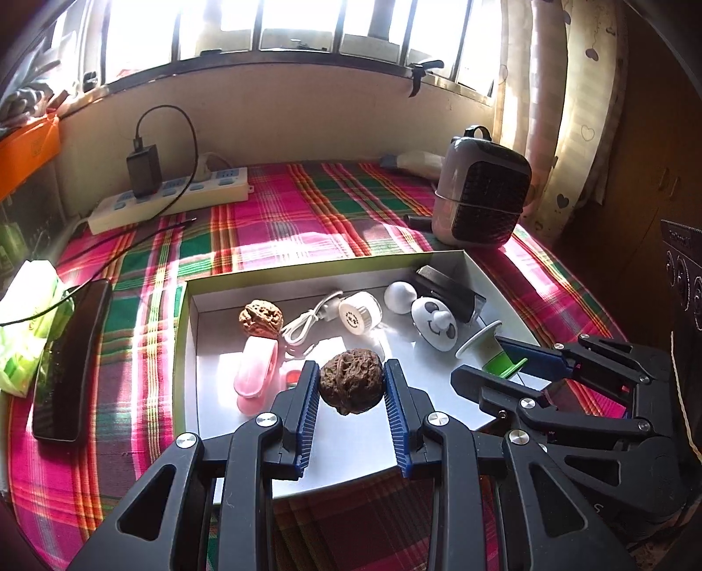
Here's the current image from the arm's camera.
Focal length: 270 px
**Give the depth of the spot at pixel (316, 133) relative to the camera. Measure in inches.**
16.7 inches.

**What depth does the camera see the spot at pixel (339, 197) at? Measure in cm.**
36.0 centimetres.

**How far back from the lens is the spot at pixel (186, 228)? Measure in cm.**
26.8 centimetres.

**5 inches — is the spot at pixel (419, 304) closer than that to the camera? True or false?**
False.

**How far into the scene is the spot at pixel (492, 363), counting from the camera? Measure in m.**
0.132 metres.

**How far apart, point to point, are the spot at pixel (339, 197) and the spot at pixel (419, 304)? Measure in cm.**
22.8 centimetres.

